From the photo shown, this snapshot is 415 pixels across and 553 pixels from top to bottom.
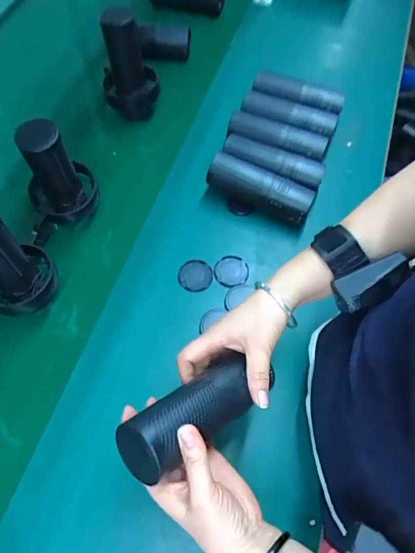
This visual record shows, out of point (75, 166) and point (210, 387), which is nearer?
point (210, 387)

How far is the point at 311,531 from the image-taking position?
1.429ft

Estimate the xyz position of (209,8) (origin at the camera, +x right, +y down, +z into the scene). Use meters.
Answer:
(0.004, -0.656, 1.006)

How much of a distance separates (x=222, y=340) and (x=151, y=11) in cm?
98.1

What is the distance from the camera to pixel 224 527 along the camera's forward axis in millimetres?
290

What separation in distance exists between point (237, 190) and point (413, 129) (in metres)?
1.00

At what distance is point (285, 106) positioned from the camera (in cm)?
69.2

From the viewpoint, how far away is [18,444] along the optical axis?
626 mm

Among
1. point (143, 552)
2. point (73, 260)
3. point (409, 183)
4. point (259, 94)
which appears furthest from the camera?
point (259, 94)

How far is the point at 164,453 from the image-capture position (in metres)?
0.30

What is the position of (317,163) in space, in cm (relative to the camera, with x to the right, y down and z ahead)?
(17.4, -17.9, 63.9)

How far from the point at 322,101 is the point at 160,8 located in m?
0.57

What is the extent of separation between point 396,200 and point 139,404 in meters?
0.38

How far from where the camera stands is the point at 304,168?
63.3cm

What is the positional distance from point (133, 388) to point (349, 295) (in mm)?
309

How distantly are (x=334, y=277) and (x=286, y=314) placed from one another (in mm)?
58

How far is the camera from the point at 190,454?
0.982 ft

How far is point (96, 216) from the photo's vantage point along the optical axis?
680 millimetres

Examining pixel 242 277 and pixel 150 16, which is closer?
pixel 242 277

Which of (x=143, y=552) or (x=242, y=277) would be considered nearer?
(x=143, y=552)

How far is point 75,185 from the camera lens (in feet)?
1.93

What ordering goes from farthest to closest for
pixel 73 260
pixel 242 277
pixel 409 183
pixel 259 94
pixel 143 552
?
pixel 259 94
pixel 73 260
pixel 242 277
pixel 143 552
pixel 409 183

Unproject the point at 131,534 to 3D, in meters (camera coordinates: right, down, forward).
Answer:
(-0.085, 0.289, 0.432)
